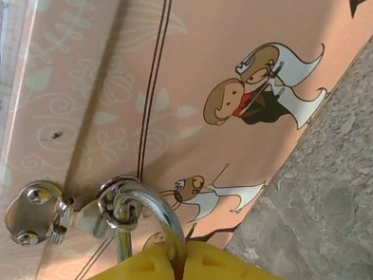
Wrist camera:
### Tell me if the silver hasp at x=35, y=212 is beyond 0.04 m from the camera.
Yes.

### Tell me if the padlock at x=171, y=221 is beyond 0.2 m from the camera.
No.

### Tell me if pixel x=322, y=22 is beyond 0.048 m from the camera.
Yes.

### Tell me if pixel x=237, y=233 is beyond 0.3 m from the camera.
No.

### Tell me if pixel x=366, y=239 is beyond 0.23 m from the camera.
No.

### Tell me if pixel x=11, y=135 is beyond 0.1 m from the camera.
No.

